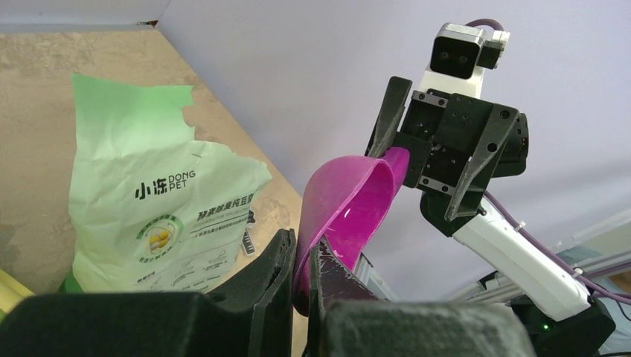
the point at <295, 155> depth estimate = 81.0 cm
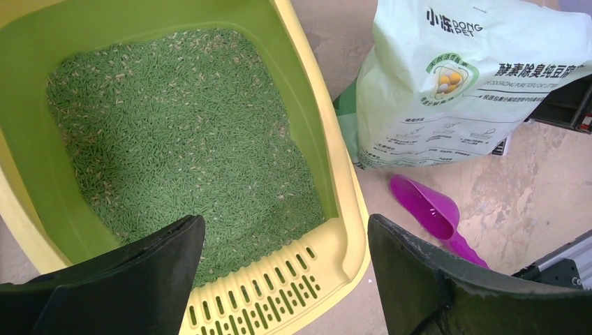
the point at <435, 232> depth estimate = 42.0 cm
